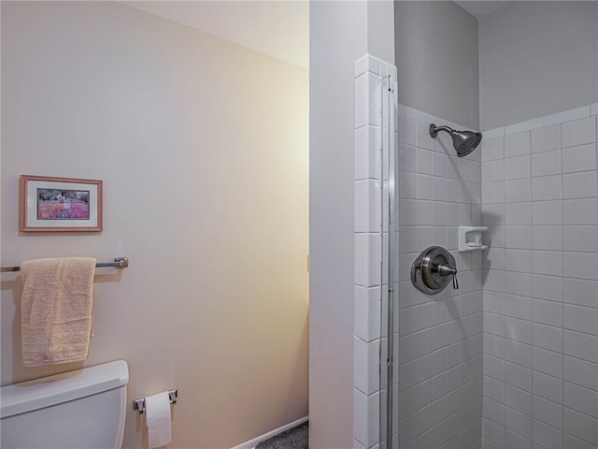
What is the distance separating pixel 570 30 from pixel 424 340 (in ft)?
4.09

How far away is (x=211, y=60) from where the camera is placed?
1448mm

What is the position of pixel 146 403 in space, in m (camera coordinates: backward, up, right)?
(-1.23, -0.77, -0.65)

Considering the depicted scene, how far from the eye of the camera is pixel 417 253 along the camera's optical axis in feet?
3.23

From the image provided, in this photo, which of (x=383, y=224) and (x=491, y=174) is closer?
(x=383, y=224)

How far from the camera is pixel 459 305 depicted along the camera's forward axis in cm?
116

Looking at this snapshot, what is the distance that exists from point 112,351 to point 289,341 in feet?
2.92

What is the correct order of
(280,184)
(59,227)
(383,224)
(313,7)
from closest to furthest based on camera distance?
1. (383,224)
2. (313,7)
3. (59,227)
4. (280,184)

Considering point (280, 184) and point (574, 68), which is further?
point (280, 184)

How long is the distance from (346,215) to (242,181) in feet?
2.94

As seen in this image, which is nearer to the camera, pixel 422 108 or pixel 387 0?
pixel 387 0

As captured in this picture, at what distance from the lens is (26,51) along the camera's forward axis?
1.08 meters

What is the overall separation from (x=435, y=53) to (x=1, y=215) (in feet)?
5.64

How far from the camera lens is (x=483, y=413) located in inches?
49.4

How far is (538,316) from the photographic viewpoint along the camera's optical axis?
44.4 inches

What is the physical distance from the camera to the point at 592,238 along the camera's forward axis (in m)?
1.00

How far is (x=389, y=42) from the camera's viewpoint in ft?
2.60

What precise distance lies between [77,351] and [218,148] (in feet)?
3.39

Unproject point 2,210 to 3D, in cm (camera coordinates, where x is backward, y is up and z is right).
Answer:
(-104, 5, -107)

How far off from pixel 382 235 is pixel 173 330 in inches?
44.2

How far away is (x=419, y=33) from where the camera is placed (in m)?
1.06

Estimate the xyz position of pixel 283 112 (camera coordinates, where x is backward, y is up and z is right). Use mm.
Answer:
(-1665, 647, -89)

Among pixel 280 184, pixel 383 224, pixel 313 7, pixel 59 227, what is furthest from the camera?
pixel 280 184
